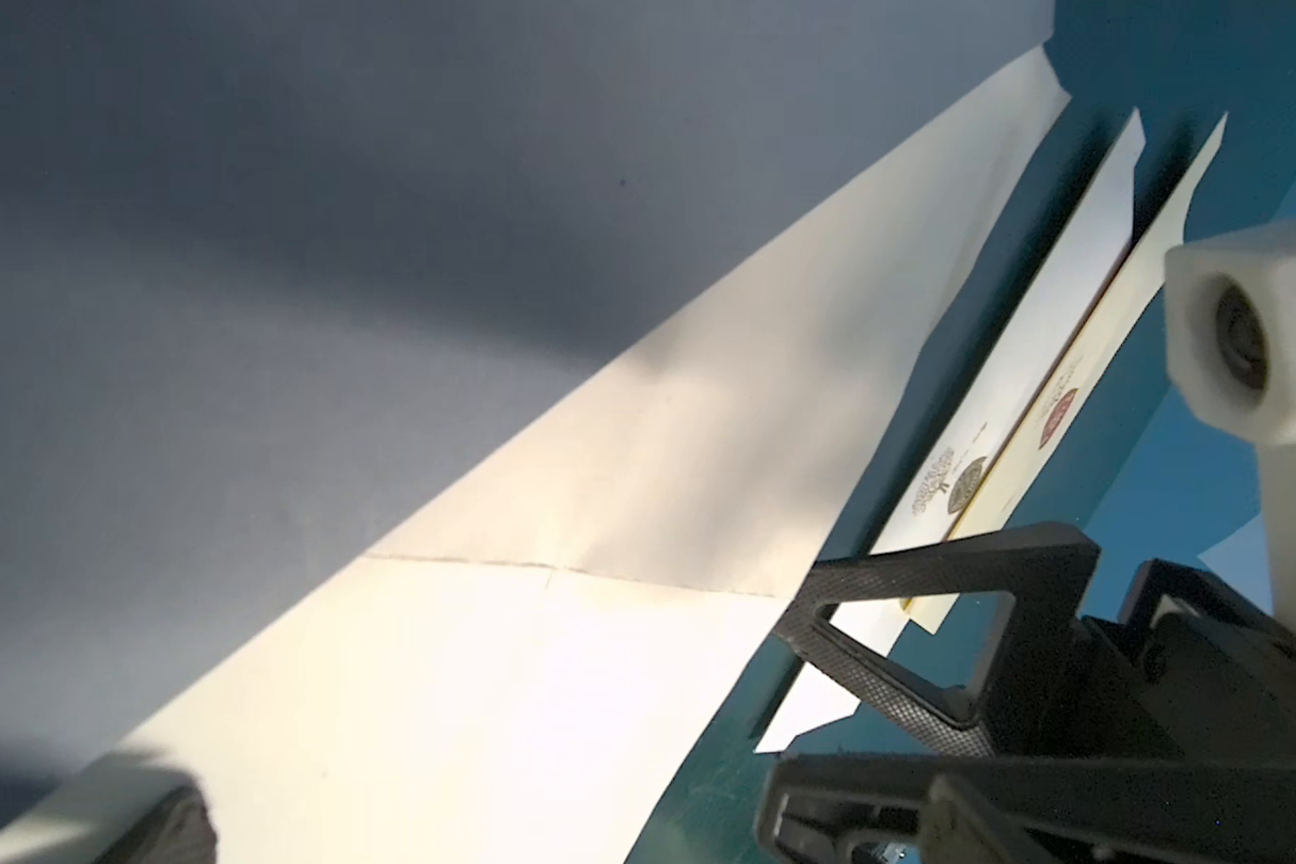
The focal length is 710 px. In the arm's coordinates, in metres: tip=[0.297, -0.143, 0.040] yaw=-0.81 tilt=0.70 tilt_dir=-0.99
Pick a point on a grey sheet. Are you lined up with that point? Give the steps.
Grey sheet: at (177, 85)
Spot straight below the gripper: (449, 635)
Offset right in the image ≈ -0.018 m
Offset up in the image ≈ 0.081 m
Image right, in the arm's axes = (cos(yaw), sin(yaw)) = (cos(-0.81), sin(-0.81)) = (0.689, -0.724)
Image up, in the arm's axes = (-sin(yaw), cos(yaw)) = (0.724, 0.689)
Move = offset right × image right + offset up × image up = -0.018 × (0.689, -0.724) + 0.081 × (0.724, 0.689) = (0.046, 0.069) m
Target = tip + move = (0.297, -0.143) + (0.046, 0.069) = (0.343, -0.074) m
Distance to move = √(0.046² + 0.069²) = 0.083 m
Lined up (within 0.02 m)? 0.083 ≥ 0.02, so no
